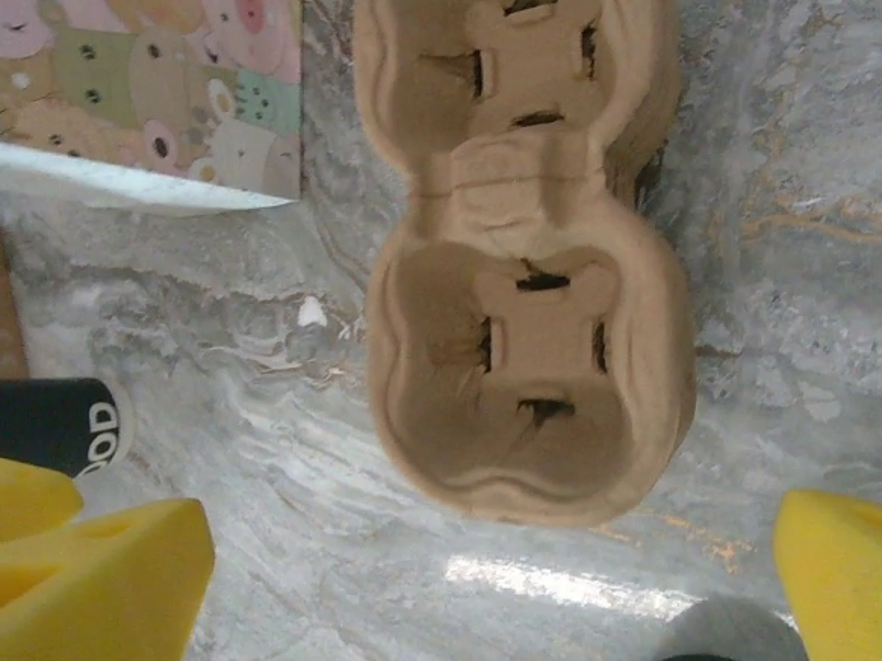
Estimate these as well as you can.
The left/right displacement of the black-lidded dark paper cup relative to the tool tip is 10.5 in to the left.
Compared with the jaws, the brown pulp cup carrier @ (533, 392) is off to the right.
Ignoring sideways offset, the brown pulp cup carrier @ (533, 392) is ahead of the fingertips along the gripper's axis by 4.7 in.
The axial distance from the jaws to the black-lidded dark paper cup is 9.1 in.
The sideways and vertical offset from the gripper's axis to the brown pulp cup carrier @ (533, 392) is 0.7 in to the right and 2.2 in down.
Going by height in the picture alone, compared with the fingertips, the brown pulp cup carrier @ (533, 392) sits higher.
